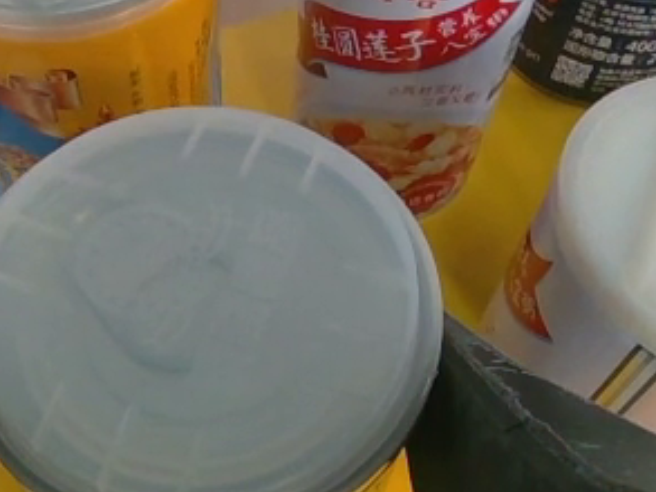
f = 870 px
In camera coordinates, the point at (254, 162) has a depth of 12.7 cm.
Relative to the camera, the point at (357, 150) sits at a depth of 27.1 cm.
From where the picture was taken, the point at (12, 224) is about 11.8 cm away.
